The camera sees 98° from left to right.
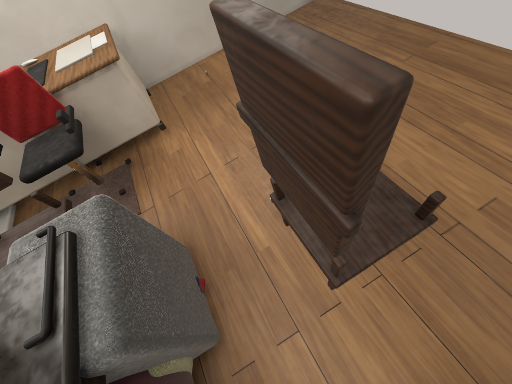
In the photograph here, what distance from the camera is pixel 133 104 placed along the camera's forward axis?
196.5 centimetres

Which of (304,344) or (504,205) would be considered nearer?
(304,344)

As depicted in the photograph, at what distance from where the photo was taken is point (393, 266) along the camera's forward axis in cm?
117.4

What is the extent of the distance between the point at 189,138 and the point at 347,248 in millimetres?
1907

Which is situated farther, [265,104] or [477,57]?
[477,57]

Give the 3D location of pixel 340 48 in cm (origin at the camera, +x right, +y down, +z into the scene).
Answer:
(8.3, -14.2, 22.0)

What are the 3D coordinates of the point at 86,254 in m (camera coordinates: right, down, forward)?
(-0.572, 0.211, 0.753)

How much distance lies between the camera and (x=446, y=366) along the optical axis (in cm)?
93.9

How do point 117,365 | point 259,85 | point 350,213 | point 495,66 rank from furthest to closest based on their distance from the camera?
point 495,66 > point 117,365 > point 259,85 > point 350,213

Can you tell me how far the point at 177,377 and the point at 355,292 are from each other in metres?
0.916

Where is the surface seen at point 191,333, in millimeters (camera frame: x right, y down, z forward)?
(-267, 586, 924)

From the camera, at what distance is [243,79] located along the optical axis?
43.0cm

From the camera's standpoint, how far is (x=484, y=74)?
1.693m

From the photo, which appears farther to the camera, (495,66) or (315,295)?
(495,66)

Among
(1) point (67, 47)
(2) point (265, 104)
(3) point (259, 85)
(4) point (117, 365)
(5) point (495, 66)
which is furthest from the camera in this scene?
(1) point (67, 47)

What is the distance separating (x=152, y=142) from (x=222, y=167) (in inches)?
35.41

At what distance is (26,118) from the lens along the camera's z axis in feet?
5.161

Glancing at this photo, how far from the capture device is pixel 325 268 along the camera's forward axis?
76.2 centimetres

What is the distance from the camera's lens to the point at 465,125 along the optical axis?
150.6 cm

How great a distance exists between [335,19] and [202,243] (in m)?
2.933

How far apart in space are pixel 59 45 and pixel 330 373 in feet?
11.191

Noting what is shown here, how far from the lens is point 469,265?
1.100 metres

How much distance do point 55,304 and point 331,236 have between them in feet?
2.569
